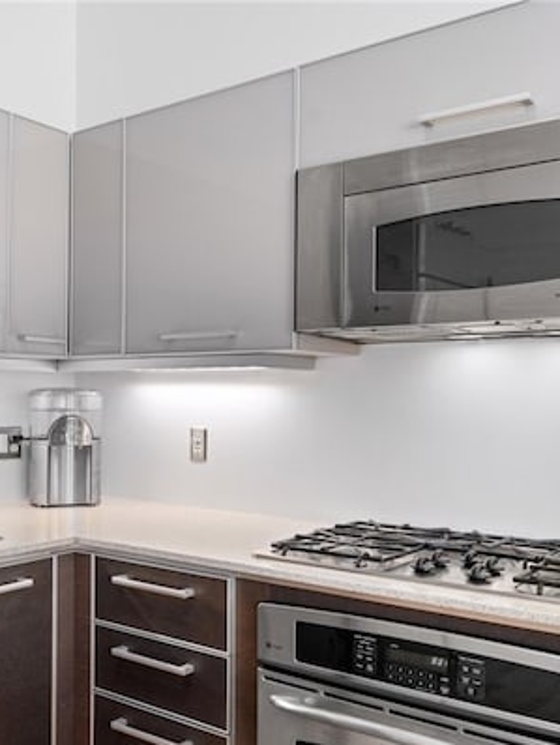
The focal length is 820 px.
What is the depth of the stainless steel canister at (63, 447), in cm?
268.2
